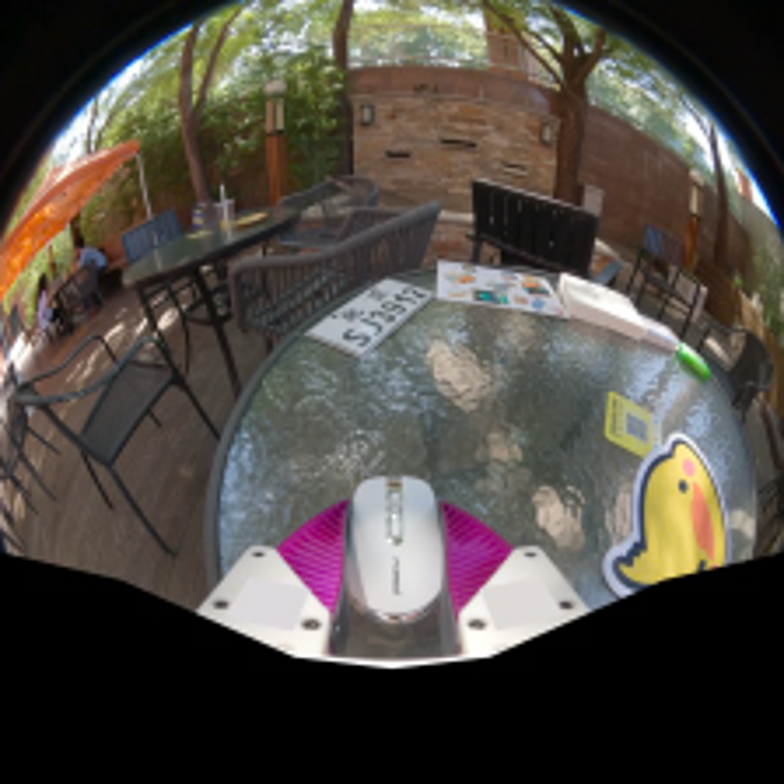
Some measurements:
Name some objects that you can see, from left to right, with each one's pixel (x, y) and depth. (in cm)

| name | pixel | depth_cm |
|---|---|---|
| dark patio table | [190, 253] | 74.2 |
| gray patio chair | [323, 208] | 187.1 |
| sticker sheet | [456, 281] | 46.5 |
| dark patio table | [502, 414] | 27.2 |
| gray patio chair | [530, 232] | 84.3 |
| white box | [582, 299] | 40.1 |
| yellow card | [628, 425] | 25.8 |

